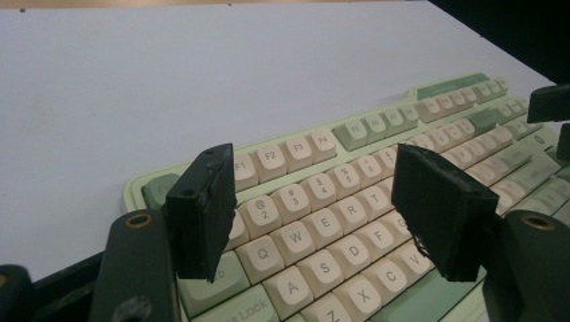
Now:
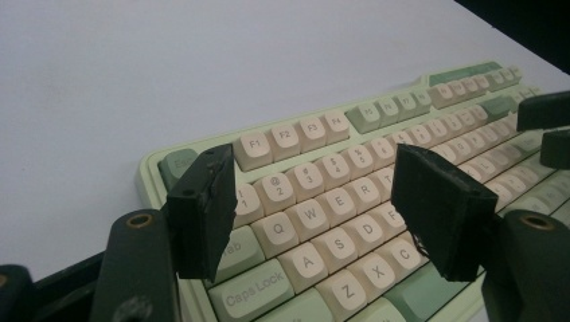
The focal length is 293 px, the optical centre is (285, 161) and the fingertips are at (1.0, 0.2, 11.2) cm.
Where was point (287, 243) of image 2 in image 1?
[271, 268]
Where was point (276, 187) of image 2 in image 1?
[261, 210]
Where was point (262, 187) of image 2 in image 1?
[247, 210]
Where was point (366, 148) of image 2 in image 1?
[352, 166]
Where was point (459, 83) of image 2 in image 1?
[446, 97]
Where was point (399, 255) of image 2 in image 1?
[386, 277]
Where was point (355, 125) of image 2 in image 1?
[342, 142]
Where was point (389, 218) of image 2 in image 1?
[375, 238]
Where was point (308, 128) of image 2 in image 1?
[294, 148]
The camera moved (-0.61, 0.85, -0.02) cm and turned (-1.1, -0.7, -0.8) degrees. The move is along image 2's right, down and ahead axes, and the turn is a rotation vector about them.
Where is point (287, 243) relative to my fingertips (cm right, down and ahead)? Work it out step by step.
Same point in image 1: (271, 268)
Lens distortion: small
Corrected for the turn = (271, 268) rotated by (1.1, 0.7, 0.8) degrees = (273, 261)
Disparity in y = 261 - 243 = 18 px
Pixels from centre = 261 - 161 = 100 px
Depth = (focal length × move down - pixels from centre × move ahead) / disparity = (293 × 0.85 - 100 × (-0.02)) / 18 = (249.05 - (-2)) / 18 = 251.05 / 18 = 13.9 cm
Right of the camera = (x - centre x) × depth / focal length = (287 - 285) × 13.9 / 293 = 0.1 cm
Down from the camera = (y - centre y) × depth / focal length = (243 - 161) × 13.9 / 293 = 3.9 cm
From the fingertips = (right, down, depth) - fingertips = (0.1, 3.9, 13.9) - (1.0, 0.2, 11.2) = (-0.9, 3.7, 2.7) cm
Between the fingers? no
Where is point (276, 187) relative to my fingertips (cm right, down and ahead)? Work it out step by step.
Same point in image 1: (261, 210)
Lens distortion: small
Corrected for the turn = (261, 210) rotated by (1.1, 0.7, 0.8) degrees = (264, 204)
Disparity in y = 204 - 187 = 17 px
Pixels from centre = 204 - 161 = 43 px
Depth = (focal length × move down - pixels from centre × move ahead) / disparity = (293 × 0.85 - 43 × (-0.02)) / 17 = (249.05 - (-0.86)) / 17 = 249.91 / 17 = 14.7 cm
Right of the camera = (x - centre x) × depth / focal length = (276 - 285) × 14.7 / 293 = -0.5 cm
Down from the camera = (y - centre y) × depth / focal length = (187 - 161) × 14.7 / 293 = 1.3 cm
From the fingertips = (right, down, depth) - fingertips = (-0.5, 1.3, 14.7) - (1.0, 0.2, 11.2) = (-1.5, 1.1, 3.5) cm
Between the fingers? no
